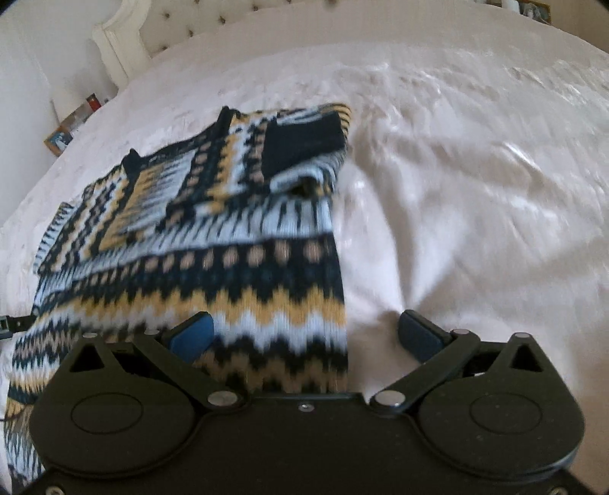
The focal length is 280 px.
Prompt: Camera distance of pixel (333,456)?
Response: Approx. 0.041 metres.

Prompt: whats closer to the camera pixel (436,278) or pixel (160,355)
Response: Pixel (160,355).

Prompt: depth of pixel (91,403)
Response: Approx. 0.043 metres.

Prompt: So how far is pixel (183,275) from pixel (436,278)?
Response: Approx. 0.143 metres.

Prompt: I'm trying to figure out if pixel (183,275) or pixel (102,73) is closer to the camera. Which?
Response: Pixel (183,275).

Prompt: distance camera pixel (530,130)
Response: Approx. 0.166 metres.

